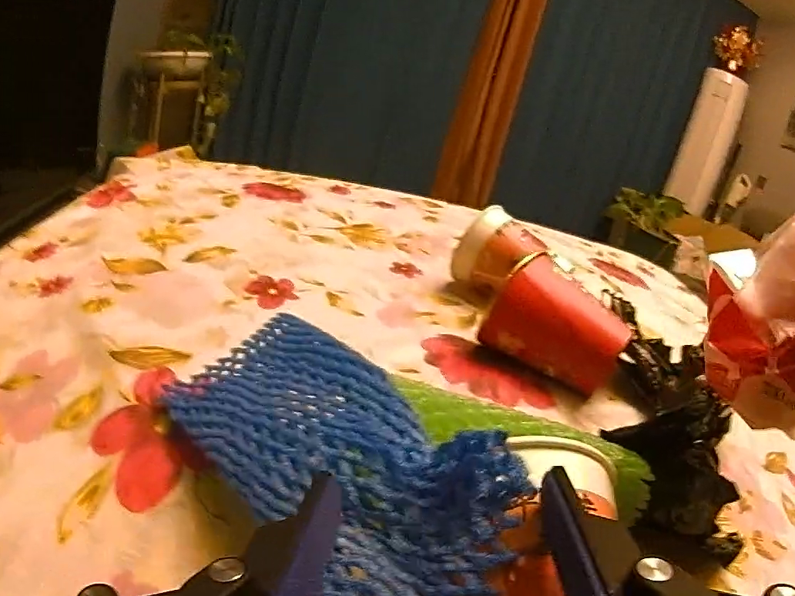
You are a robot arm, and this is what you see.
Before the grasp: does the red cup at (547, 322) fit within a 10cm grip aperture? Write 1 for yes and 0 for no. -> 1
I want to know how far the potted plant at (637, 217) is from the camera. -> 1247mm, roughly.
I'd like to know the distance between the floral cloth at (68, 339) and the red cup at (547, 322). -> Estimated: 283mm.
